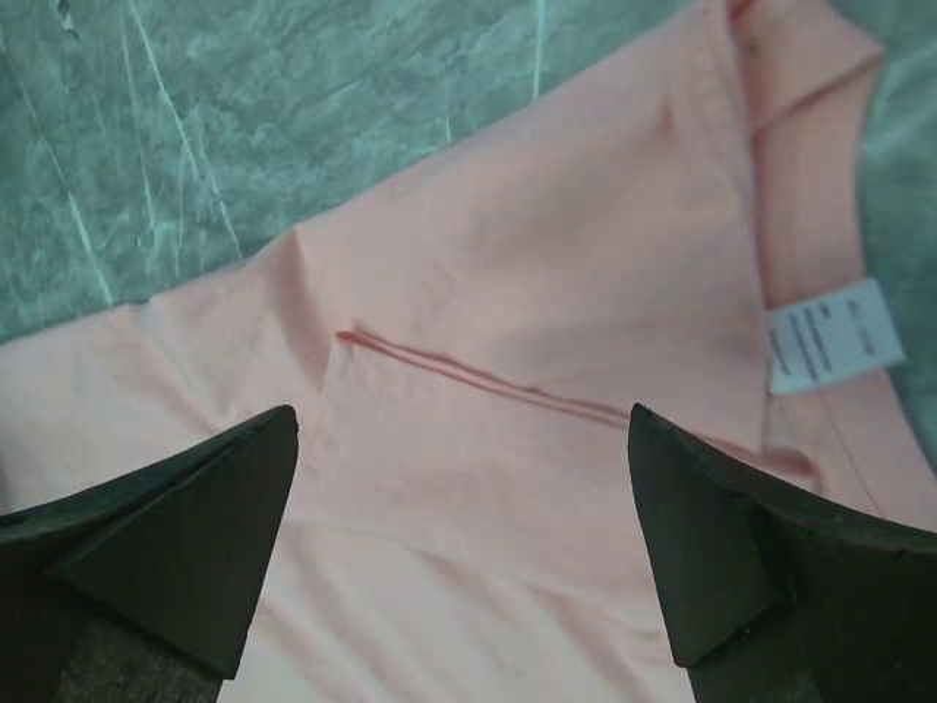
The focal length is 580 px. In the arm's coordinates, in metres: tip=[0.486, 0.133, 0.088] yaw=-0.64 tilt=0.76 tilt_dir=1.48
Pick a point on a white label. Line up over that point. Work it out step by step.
White label: at (830, 337)
Going straight down, the gripper lands at: (551, 358)
Offset right in the picture: about 0.086 m
Offset up in the picture: about 0.015 m
Picture right, in the arm's axes = (cos(yaw), sin(yaw)) = (cos(-0.64), sin(-0.64)) = (0.802, -0.597)
Picture up, in the arm's axes = (-sin(yaw), cos(yaw)) = (0.597, 0.802)
Move = offset right * picture right + offset up * picture up = 0.086 * (0.802, -0.597) + 0.015 * (0.597, 0.802) = (0.078, -0.039) m
New position = tip + move = (0.486, 0.133) + (0.078, -0.039) = (0.564, 0.094) m
Length of the move = sqrt(0.078^2 + (-0.039)^2) = 0.087 m
Lined up before the move (within 0.02 m)? 0.087 >= 0.02, so no
